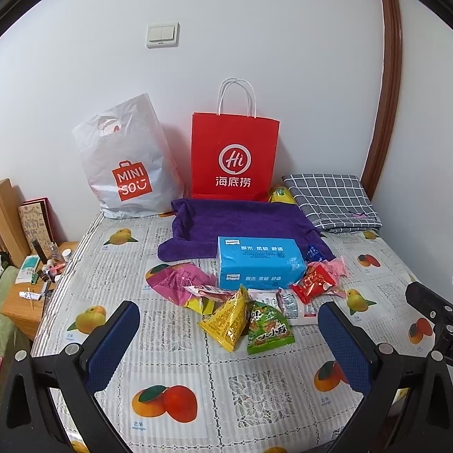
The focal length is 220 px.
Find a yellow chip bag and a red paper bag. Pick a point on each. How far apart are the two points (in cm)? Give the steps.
Yellow chip bag: pixel (228, 318), depth ≈ 28.4 cm
Red paper bag: pixel (235, 158), depth ≈ 53.3 cm
Offset across the image ≈ 32.6 cm
Depth offset = 53.3 - 28.4 = 24.9 cm
Straight-line distance = √(offset across the image² + depth offset²) = √(32.6² + 24.9²) = 41.0 cm
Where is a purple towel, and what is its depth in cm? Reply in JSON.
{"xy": [232, 221], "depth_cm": 56.5}
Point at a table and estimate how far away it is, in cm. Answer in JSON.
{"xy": [267, 393], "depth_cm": 22.8}
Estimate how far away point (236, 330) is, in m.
0.276
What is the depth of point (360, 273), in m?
0.440
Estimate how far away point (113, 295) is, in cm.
33.6
